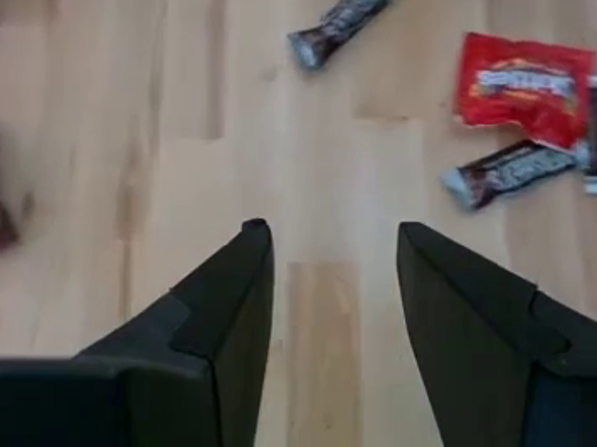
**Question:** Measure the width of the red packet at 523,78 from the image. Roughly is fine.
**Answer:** 8 cm

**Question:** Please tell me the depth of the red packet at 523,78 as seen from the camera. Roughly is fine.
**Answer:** 34 cm

